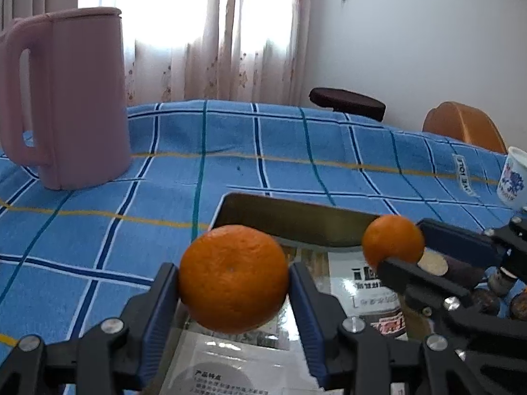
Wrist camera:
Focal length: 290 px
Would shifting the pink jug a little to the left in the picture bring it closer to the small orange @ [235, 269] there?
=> no
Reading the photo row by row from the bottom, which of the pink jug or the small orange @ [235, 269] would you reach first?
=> the small orange
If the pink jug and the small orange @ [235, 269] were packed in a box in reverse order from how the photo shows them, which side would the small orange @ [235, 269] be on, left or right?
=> left
